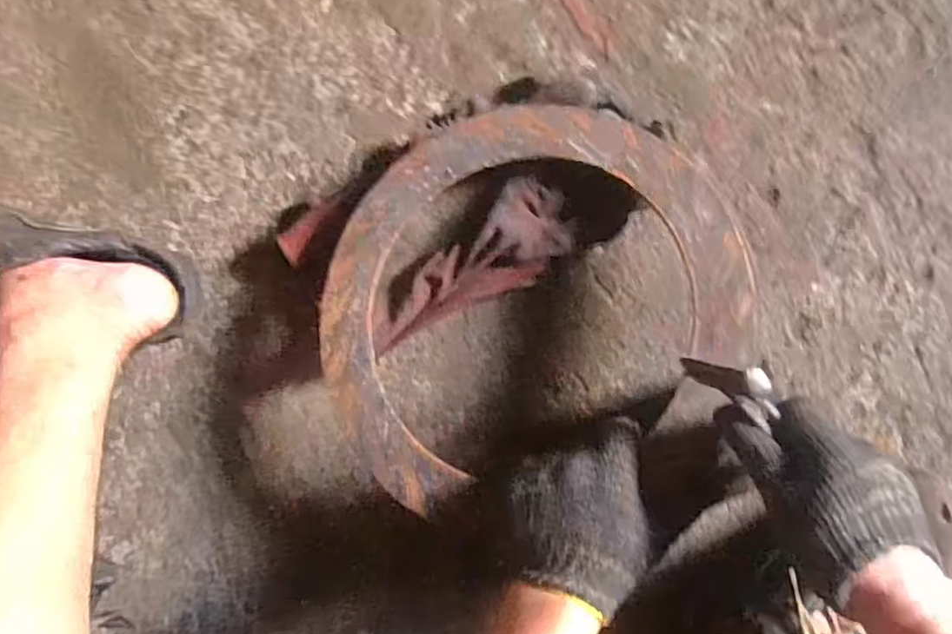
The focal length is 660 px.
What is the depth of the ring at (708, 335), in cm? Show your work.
Endpoints: (317, 310), (752, 310)
True size ≈ 34.7 cm
Size in pixels = 752 - 317 = 435 px
Depth = focal length · true size / size in pixels = 660 · 34.7 / 435 = 52.6 cm
